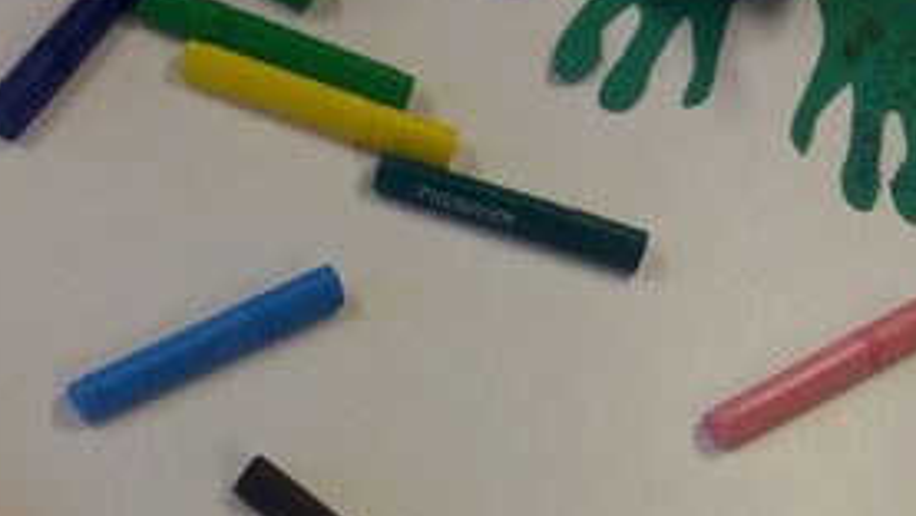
1. Compute the depth of the light blue crayon at [206, 345] in camera coordinates. Answer in a sentence.
The light blue crayon at [206, 345] sits about 108.0 centimetres away.
2. Quick check: how far is the light blue crayon at [206, 345] from the yellow crayon at [319, 104]? Answer in a sentence.
My estimate is 12.5 centimetres.
3. Find the distance between the yellow crayon at [319, 104] and the camera. Tell me briefly.
112.9 centimetres or so.
4. Distance of the spot at [616, 183] from the lens? Answer in a sentence.
The camera is 114.9 centimetres from the spot at [616, 183].
5. is the spot at [663, 454] closer than 140 centimetres to the camera
(Y/N)
Y
6. What distance is the spot at [570, 14] from the camera at? Tell me briefly.
117.9 centimetres or so.
7. Camera distance of the spot at [527, 14]? Tell me briefly.
Maybe 117.8 centimetres.
